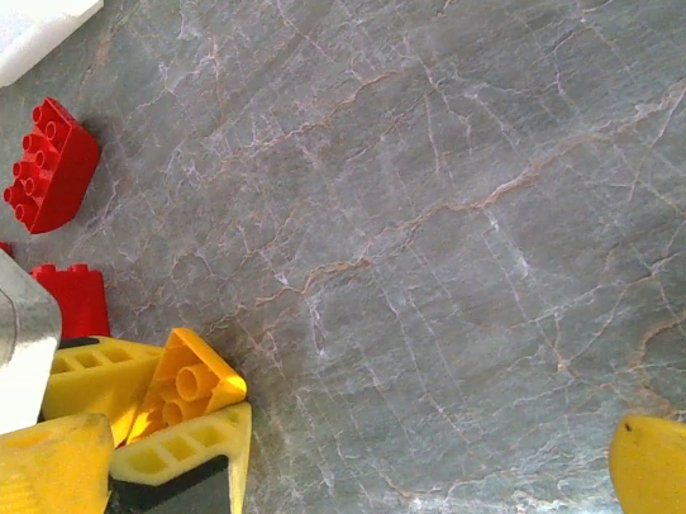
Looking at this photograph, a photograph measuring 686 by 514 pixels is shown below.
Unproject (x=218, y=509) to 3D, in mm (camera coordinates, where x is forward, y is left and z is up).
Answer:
(161, 40, -81)

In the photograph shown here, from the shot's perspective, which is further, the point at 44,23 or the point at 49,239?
the point at 49,239

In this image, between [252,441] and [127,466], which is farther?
[252,441]

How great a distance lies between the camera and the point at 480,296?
0.491 feet

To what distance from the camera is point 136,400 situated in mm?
199

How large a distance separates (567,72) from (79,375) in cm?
18.6

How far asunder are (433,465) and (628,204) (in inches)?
3.85

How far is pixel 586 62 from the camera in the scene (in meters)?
0.133

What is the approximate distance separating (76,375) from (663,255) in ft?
0.617

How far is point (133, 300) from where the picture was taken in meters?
0.242

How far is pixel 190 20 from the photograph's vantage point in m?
0.222

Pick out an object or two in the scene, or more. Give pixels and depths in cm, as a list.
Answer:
- white bin [25,4]: 22.1 cm

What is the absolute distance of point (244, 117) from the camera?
203 millimetres

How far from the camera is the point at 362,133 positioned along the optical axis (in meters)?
0.173

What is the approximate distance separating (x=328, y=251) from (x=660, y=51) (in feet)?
0.380

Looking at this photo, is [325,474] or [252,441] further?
[252,441]

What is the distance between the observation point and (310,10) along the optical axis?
7.30 inches

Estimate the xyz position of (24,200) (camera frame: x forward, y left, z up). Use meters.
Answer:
(0.262, 0.166, 0.029)
